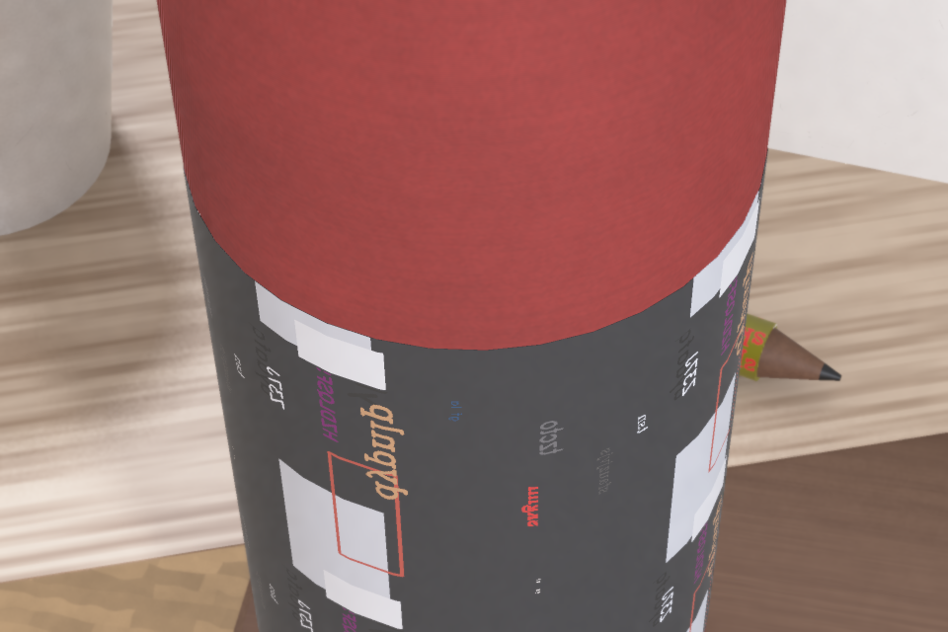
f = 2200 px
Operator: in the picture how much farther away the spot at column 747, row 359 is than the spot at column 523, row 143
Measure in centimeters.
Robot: Roughly 20.5cm.
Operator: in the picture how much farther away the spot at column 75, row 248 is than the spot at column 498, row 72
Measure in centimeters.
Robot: Roughly 24.3cm.
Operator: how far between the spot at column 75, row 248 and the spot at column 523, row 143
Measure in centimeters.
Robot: About 25.5cm, straight-line.
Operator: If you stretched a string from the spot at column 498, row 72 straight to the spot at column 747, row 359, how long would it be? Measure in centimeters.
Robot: They're about 21.8cm apart.
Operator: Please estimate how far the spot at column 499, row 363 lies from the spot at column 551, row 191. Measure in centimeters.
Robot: Estimated: 3.0cm.
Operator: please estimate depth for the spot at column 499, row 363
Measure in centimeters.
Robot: It's about 26.4cm away.
